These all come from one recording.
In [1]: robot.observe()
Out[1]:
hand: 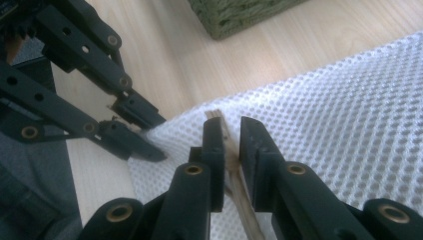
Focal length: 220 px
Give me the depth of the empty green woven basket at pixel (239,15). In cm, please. 17.7
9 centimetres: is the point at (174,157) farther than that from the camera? Yes.
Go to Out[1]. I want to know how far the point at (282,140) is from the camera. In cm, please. 14.1
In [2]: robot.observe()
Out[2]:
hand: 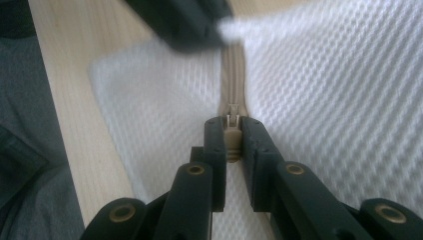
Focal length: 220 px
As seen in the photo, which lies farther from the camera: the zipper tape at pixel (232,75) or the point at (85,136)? point at (85,136)
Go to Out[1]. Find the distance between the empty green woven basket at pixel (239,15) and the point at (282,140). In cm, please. 10.7
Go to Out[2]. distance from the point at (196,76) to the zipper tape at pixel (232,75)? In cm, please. 3.0
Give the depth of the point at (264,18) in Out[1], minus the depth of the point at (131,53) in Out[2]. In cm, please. 3.4
